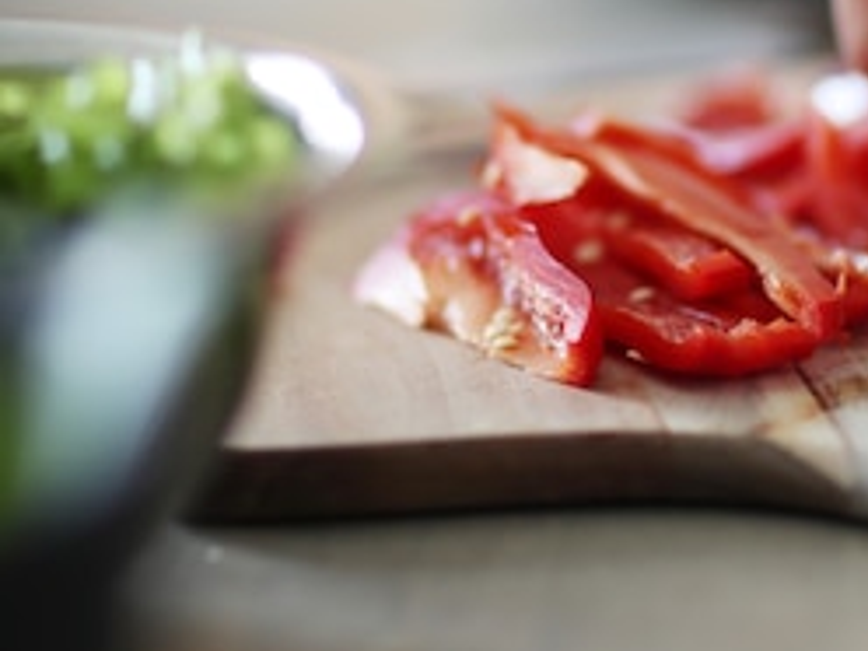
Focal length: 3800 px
Operator: what is distance of the sliced red bell pepper at x=705, y=211 to the camera
(Unit: centimetres) Answer in JSON.
Robot: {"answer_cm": 75.0}
Operator: Please tell me the depth of point x=418, y=306 as seen from the camera. (Unit: centimetres) Answer in JSON.
Robot: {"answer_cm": 73.4}
Operator: distance point x=831, y=327 and the sliced red bell pepper at x=705, y=211
(Unit: centimetres) Answer in JSON.
Robot: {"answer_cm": 4.5}
Operator: Would you say point x=831, y=327 lies more than 30cm from where the camera is? Answer in JSON.
Robot: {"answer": true}
Operator: What distance separates point x=652, y=190 from point x=376, y=491? (Unit: centimetres) Answer in JSON.
Robot: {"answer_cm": 11.1}
